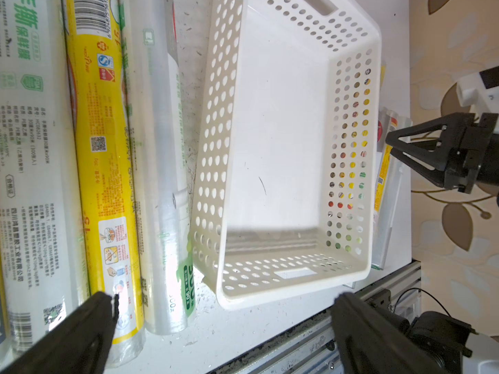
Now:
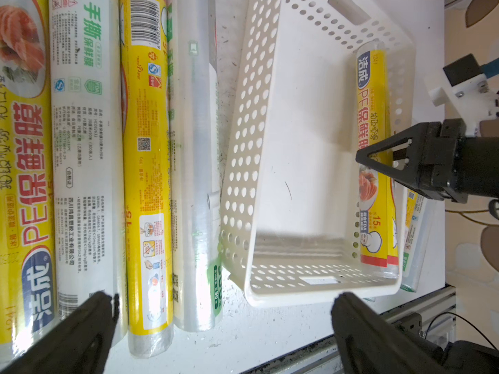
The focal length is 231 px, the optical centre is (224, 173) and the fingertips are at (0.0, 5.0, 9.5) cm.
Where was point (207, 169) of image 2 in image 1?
[171, 167]
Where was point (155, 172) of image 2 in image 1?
[113, 173]
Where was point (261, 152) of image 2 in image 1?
[229, 152]
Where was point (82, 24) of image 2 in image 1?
[12, 10]
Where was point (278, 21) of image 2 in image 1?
[242, 13]
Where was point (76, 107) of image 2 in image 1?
[12, 106]
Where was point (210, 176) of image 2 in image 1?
[175, 174]
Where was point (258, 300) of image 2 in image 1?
[231, 302]
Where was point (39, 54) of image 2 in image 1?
out of view
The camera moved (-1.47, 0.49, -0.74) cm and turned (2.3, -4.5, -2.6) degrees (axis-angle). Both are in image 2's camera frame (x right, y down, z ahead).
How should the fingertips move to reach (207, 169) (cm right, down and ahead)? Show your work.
In image 1: (171, 167)
Lens distortion: small
Without the rotation = (171, 167) rotated by (-2.3, 4.5, 2.6) degrees = (190, 174)
Parallax in x = 190 - 207 = -17 px
Pixels from centre = 190 - 224 = -34 px
Depth = (focal length × move right - pixels from centre × move ahead) / parallax = (231 × (-1.47) - (-34) × (-0.74)) / (-17) = (-339.57 - 25.16) / (-17) = -364.73 / (-17) = 21.5 cm
Right of the camera = (x - centre x) × depth / focal length = (207 - 224) × 21.5 / 231 = -1.6 cm
Down from the camera = (y - centre y) × depth / focal length = (169 - 173) × 21.5 / 231 = -0.4 cm
Offset = (right, down, depth) - fingertips = (-1.6, -0.4, 21.5) - (0.0, 5.0, 9.5) = (-1.6, -5.4, 12.0) cm
Between the fingers? no
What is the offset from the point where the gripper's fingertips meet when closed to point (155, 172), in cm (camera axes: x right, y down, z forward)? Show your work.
In image 1: (113, 173)
Lens distortion: small
Without the rotation = (113, 173) rotated by (-2.3, 4.5, 2.6) degrees = (134, 178)
Parallax in x = 134 - 155 = -21 px
Pixels from centre = 134 - 224 = -90 px
Depth = (focal length × move right - pixels from centre × move ahead) / parallax = (231 × (-1.47) - (-90) × (-0.74)) / (-21) = (-339.57 - 66.6) / (-21) = -406.17 / (-21) = 19.3 cm
Right of the camera = (x - centre x) × depth / focal length = (155 - 224) × 19.3 / 231 = -5.8 cm
Down from the camera = (y - centre y) × depth / focal length = (172 - 173) × 19.3 / 231 = -0.1 cm
Offset = (right, down, depth) - fingertips = (-5.8, -0.1, 19.3) - (0.0, 5.0, 9.5) = (-5.8, -5.1, 9.8) cm
Between the fingers? no
